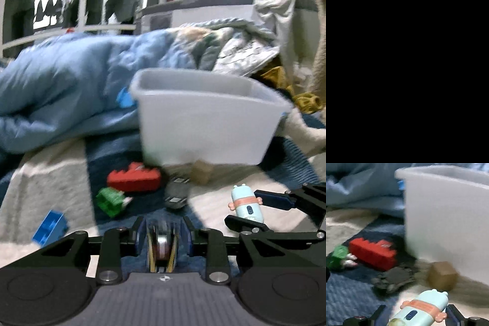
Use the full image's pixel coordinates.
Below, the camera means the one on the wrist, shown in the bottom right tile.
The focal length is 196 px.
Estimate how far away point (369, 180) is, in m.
0.356
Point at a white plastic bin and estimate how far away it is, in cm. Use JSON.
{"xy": [487, 234], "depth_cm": 23.2}
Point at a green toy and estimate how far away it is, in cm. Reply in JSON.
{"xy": [340, 256], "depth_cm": 25.3}
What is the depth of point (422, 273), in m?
0.284
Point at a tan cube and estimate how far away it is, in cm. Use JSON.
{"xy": [443, 274], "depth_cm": 23.9}
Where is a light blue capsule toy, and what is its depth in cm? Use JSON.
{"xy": [415, 319], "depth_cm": 12.4}
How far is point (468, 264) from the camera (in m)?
0.273
